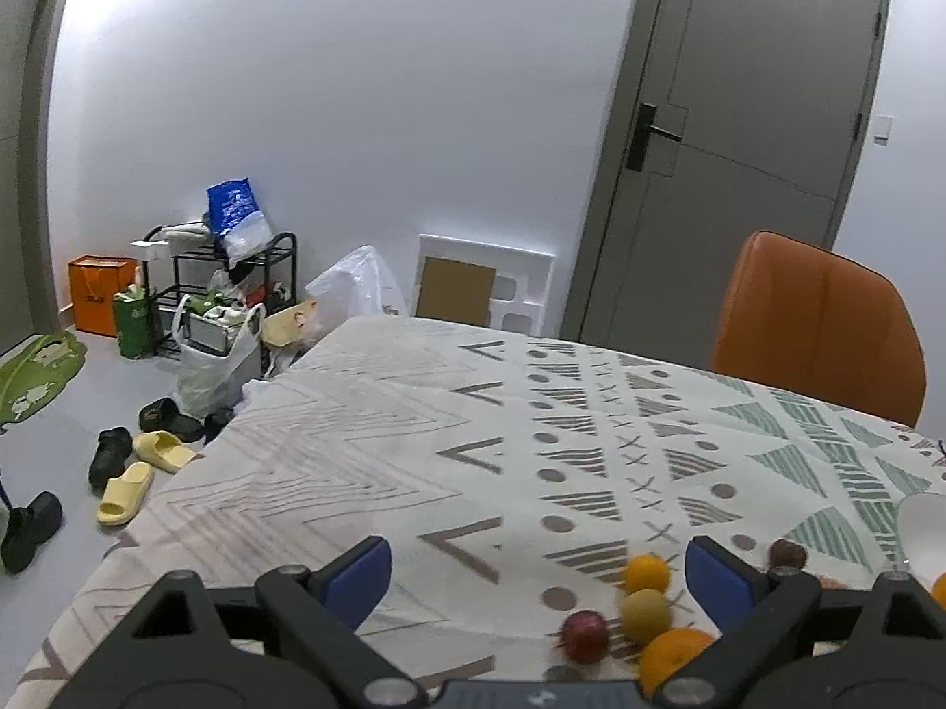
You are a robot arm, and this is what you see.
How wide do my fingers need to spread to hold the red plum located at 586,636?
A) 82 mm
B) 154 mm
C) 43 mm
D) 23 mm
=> D
